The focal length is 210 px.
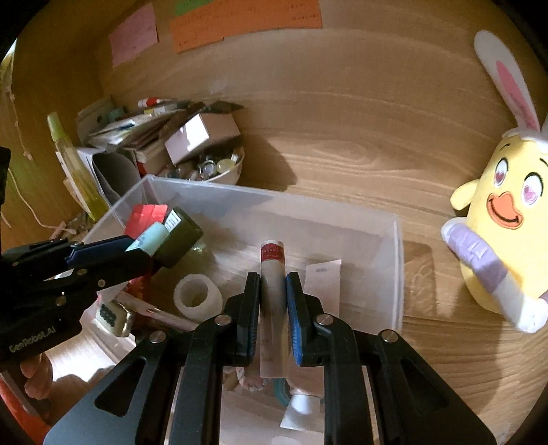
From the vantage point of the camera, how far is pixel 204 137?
0.699 ft

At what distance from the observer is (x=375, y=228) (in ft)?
0.475

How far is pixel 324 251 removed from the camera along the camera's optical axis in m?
0.187

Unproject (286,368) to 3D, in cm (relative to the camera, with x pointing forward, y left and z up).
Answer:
(9.9, -0.9, -7.8)

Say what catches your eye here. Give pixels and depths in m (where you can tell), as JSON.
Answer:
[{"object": "paper slip", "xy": [322, 284], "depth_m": 0.171}, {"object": "red band", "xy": [272, 251]}]

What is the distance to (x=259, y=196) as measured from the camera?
0.167m

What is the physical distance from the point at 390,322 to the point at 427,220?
0.206 metres

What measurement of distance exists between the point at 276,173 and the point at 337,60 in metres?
0.177

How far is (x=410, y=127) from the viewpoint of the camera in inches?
6.97

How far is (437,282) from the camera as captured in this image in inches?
6.36

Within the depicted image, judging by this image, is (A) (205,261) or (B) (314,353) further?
(A) (205,261)

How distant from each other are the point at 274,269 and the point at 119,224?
0.574 feet

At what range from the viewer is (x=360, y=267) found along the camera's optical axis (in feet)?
0.597

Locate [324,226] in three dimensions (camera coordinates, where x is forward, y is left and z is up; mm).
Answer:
(166, -43, 1)

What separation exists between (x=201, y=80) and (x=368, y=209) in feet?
0.886

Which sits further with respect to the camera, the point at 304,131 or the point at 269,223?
the point at 304,131

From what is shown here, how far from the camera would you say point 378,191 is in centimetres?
25.0

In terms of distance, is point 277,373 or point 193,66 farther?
point 193,66
